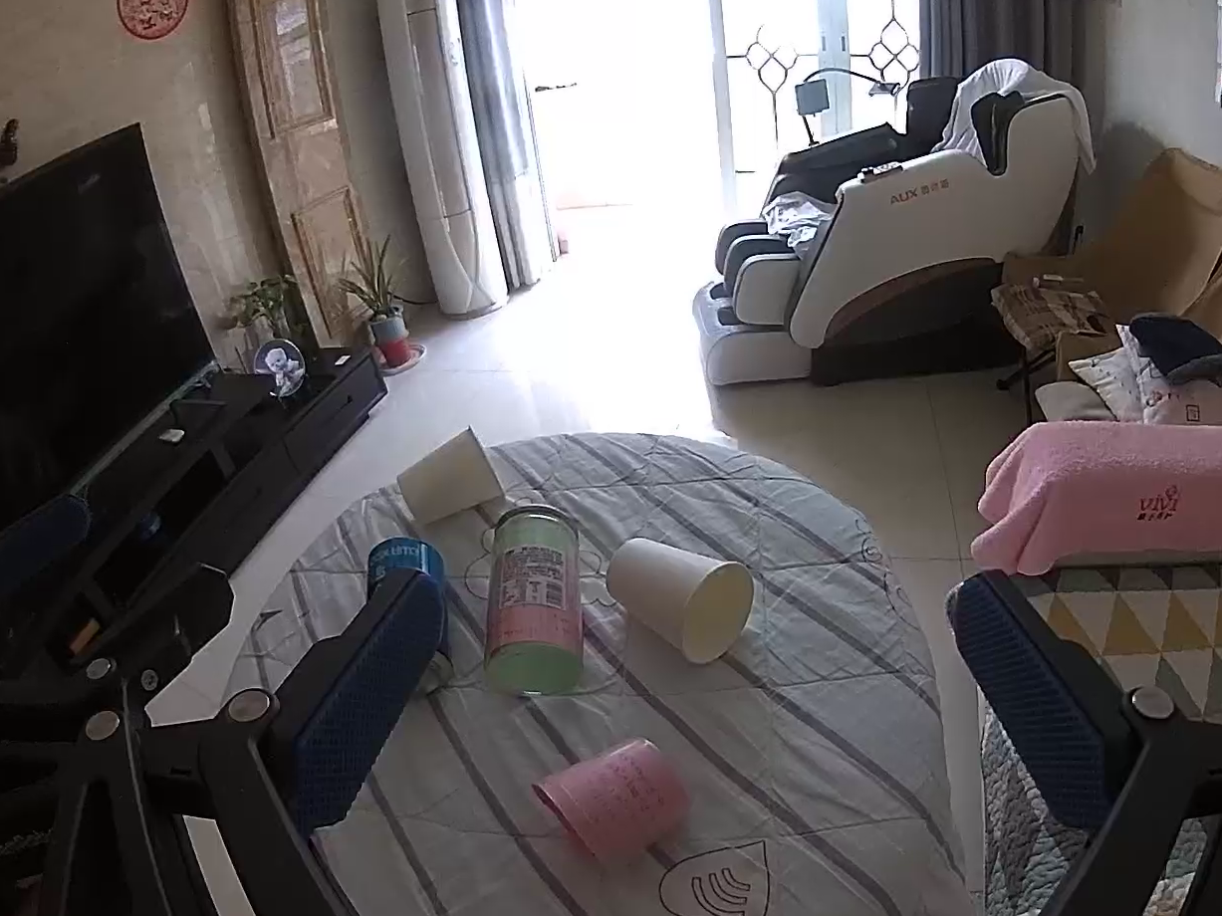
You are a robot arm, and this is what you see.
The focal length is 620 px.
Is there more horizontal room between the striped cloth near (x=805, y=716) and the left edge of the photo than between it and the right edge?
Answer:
yes
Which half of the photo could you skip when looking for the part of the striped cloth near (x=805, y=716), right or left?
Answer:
left
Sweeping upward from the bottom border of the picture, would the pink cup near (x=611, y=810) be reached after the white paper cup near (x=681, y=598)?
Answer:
no
